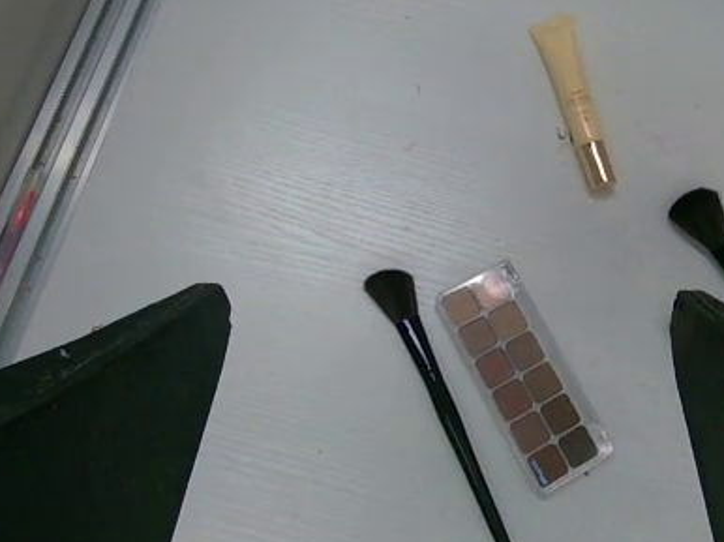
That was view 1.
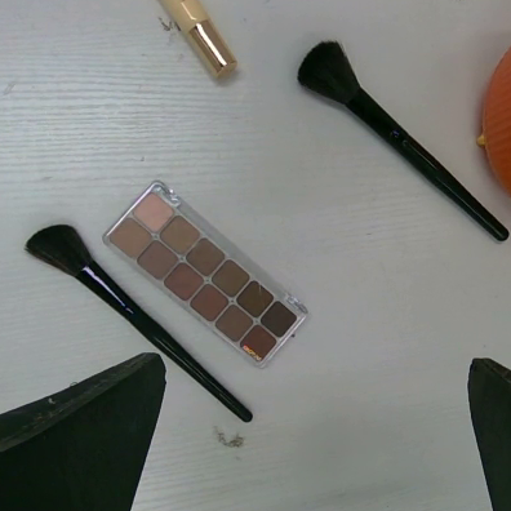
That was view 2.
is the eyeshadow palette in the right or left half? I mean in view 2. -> Left.
